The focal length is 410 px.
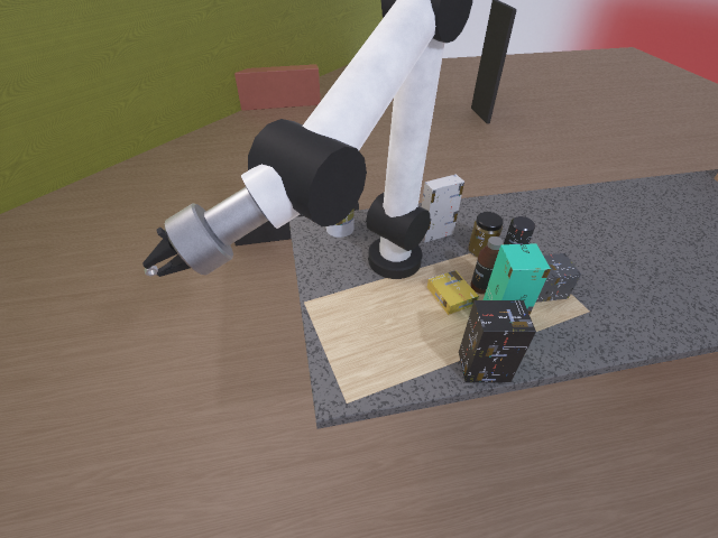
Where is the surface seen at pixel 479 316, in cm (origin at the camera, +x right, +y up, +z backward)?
(20.2, -8.0, -68.5)

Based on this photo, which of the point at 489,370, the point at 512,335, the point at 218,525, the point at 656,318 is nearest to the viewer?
the point at 512,335

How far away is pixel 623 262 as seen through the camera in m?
1.019

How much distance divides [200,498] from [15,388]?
1.003 metres

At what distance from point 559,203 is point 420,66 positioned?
0.733 m

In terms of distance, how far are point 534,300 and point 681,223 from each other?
0.695m

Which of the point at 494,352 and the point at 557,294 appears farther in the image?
the point at 557,294

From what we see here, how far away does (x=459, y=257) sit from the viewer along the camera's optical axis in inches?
40.50

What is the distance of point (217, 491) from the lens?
1.456 m

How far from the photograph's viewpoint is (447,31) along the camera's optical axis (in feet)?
2.091

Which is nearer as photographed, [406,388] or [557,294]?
[406,388]

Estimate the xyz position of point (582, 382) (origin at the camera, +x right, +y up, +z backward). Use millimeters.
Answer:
(977, -497, -1783)

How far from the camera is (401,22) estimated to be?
570mm

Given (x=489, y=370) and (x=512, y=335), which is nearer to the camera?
(x=512, y=335)

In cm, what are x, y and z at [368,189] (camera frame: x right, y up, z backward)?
(6.7, 55.7, -287.8)

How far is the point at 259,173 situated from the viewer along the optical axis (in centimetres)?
47.3

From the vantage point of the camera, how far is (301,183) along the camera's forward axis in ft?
1.470

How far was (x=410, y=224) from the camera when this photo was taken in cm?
85.9

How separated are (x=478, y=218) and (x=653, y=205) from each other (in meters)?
0.625

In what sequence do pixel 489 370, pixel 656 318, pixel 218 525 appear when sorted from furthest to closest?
pixel 218 525
pixel 656 318
pixel 489 370

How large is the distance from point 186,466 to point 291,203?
56.33 inches

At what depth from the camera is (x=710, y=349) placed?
844 mm

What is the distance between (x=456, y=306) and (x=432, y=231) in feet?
0.812
